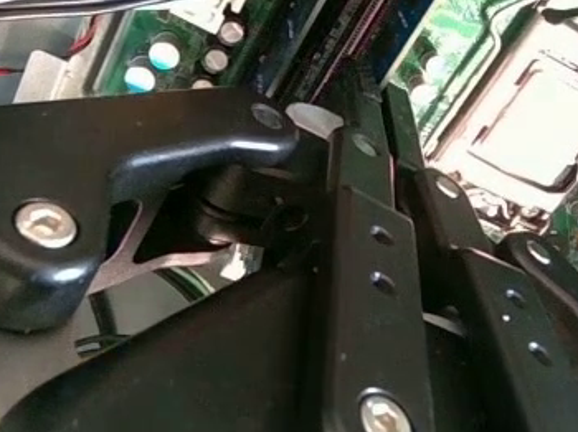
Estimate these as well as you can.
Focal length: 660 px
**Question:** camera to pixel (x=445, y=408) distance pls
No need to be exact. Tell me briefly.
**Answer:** Its depth is about 8cm.

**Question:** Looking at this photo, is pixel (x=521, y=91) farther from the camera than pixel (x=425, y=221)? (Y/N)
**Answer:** Y.

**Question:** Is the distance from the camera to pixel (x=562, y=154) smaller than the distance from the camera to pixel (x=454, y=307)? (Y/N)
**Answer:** N.

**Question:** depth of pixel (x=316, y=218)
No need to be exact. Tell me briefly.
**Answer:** Around 11cm.

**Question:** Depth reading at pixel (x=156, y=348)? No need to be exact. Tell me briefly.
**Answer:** Estimated at 7cm.

